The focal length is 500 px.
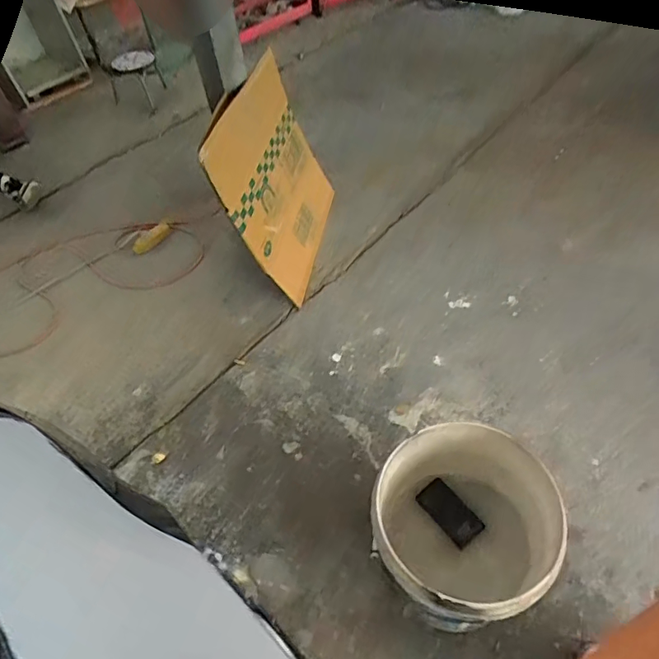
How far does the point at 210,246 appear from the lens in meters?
1.628

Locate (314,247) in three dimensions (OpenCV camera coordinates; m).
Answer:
(-0.051, -0.275, 1.661)

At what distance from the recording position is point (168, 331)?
1.645 metres

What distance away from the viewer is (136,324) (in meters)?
1.661

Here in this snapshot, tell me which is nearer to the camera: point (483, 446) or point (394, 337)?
point (483, 446)

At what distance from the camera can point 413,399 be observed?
4.377ft

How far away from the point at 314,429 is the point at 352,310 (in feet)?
1.312

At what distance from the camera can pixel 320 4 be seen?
7.410 feet

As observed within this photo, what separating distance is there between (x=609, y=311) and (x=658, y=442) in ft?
1.295

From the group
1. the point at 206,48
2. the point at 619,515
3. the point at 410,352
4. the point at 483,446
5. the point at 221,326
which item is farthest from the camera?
the point at 221,326

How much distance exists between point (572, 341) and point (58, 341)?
1.596m

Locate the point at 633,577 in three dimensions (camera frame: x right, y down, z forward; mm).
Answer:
(638, 521, 1038)

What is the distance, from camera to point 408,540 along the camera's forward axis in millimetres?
969

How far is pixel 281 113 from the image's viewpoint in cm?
144.2

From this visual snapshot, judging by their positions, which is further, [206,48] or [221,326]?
[221,326]

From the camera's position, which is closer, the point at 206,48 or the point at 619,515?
the point at 619,515

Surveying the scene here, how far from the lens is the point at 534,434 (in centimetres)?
124.4

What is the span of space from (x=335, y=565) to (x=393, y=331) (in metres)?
0.668

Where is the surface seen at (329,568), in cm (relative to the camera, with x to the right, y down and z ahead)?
(0.1, 52.7, 109.0)

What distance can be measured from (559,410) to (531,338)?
22.7cm

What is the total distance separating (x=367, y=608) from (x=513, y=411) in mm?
609

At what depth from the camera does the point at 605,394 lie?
129.8 cm

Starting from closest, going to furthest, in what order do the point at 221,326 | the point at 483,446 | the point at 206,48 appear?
the point at 483,446 → the point at 206,48 → the point at 221,326
